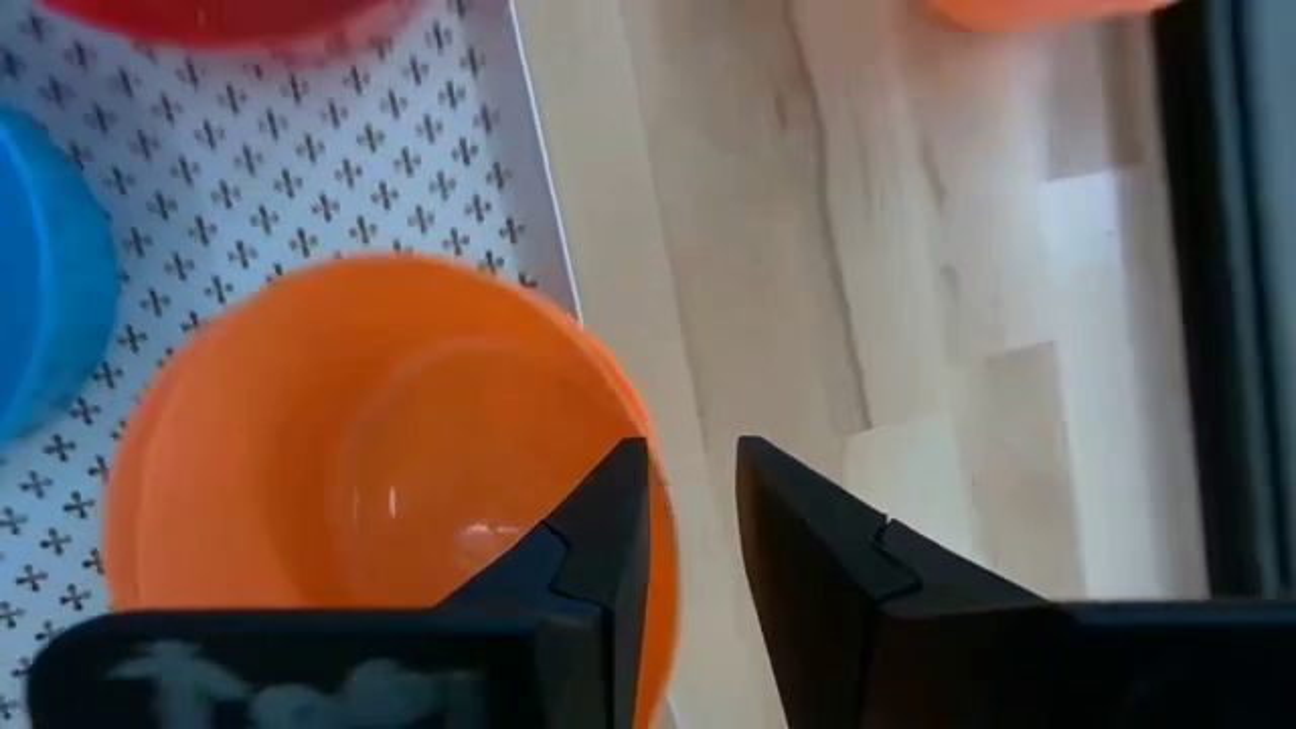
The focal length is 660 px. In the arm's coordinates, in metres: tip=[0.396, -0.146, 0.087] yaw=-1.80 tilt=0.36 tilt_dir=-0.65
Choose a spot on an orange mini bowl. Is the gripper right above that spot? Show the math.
Orange mini bowl: pixel (347, 466)
Going straight down, the gripper lands at: (631, 412)
Gap right in the picture ≈ -0.081 m
Gap up in the picture ≈ -0.014 m
Picture right, in the arm's axes = (cos(yaw), sin(yaw)) = (cos(-1.80), sin(-1.80)) = (-0.227, -0.974)
Picture up, in the arm's axes = (-sin(yaw), cos(yaw)) = (0.974, -0.227)
Move = gap right × picture right + gap up × picture up = -0.081 × (-0.227, -0.974) + (-0.014) × (0.974, -0.227) = (0.005, 0.082) m
Target = tip + move = (0.396, -0.146) + (0.005, 0.082) = (0.401, -0.064) m
Length of the move = √(0.005² + 0.082²) = 0.082 m
Lined up (within 0.02 m)? 0.082 ≥ 0.02, so no
